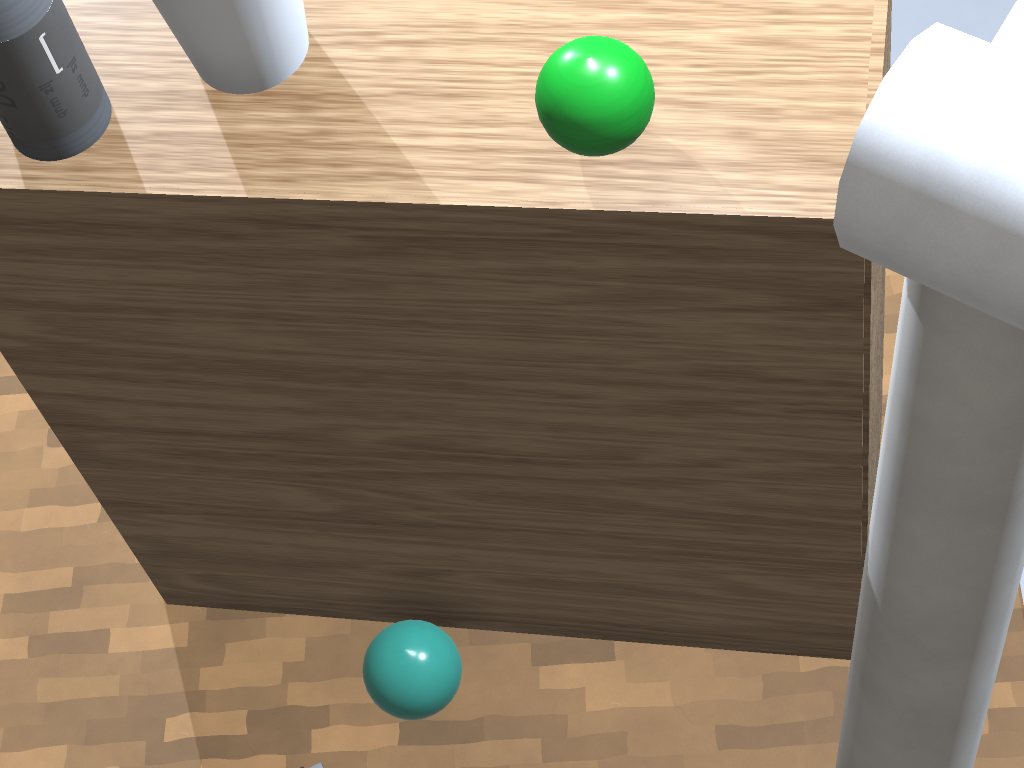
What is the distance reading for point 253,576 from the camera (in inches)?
52.96

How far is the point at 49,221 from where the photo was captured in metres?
1.010

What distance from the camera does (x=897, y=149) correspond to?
2.168 ft

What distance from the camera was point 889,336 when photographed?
1.442 metres

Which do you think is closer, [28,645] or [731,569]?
[731,569]

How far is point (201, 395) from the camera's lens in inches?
44.92

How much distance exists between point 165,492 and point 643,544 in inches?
12.11

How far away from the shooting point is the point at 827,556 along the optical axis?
1190 millimetres

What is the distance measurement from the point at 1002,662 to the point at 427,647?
37.9 cm

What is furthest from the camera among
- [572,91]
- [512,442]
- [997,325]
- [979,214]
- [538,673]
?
[538,673]

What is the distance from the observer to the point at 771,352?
101.0 centimetres

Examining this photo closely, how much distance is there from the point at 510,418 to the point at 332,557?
244 mm

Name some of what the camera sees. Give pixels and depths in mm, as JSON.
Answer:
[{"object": "ball", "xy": [412, 669], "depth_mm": 1283}]

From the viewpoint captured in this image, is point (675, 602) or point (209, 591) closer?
point (675, 602)

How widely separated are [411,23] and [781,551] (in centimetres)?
40.3

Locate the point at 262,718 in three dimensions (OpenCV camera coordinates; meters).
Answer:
(-0.172, 0.230, 1.350)

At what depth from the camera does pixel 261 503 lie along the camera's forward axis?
1.248 meters

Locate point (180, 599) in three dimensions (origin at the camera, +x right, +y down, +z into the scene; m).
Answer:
(-0.236, 0.154, 1.398)
